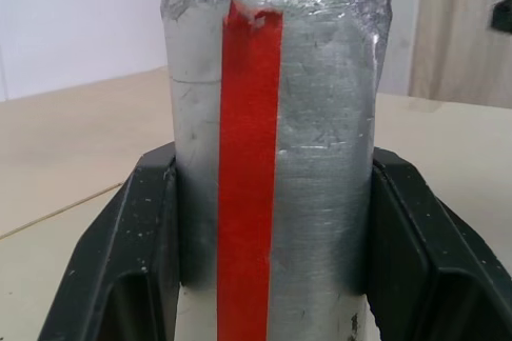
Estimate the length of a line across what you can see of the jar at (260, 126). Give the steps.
True span ≈ 3.6 cm
Edge pixels: (174, 126), (373, 126)
Apparent span = 373 - 174 = 199 px
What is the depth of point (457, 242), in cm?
6.3
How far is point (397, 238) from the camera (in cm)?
6.8
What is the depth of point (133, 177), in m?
0.08
